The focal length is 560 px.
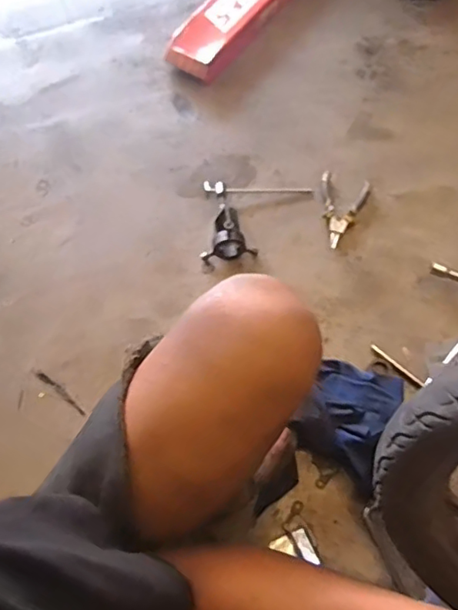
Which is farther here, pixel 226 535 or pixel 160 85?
pixel 160 85

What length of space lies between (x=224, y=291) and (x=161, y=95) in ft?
2.805

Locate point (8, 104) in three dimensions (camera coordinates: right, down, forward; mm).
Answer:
(-448, -407, 1177)

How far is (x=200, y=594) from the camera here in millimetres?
377

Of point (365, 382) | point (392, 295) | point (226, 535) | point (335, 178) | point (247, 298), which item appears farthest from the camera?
point (335, 178)

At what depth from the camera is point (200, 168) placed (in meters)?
1.062

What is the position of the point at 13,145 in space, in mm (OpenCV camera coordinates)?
(-416, -307, 1109)

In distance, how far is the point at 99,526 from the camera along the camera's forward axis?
38.5 centimetres

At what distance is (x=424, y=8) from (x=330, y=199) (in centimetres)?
55.4

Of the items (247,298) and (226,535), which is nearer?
(247,298)

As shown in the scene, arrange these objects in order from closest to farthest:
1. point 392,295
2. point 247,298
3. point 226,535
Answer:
point 247,298, point 226,535, point 392,295

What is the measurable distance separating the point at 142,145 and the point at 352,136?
0.400m

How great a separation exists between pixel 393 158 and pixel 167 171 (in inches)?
16.71

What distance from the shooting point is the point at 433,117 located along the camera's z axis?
3.683ft

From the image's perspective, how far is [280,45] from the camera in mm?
1167

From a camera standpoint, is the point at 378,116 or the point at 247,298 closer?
the point at 247,298

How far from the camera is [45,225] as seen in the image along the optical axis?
1024mm

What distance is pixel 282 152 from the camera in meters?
1.078

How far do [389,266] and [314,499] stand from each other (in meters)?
0.416

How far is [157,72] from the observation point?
1167 mm

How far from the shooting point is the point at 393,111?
1.133 m

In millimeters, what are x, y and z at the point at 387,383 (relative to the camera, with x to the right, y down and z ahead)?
(236, 117, 830)

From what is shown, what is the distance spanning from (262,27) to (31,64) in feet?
1.573
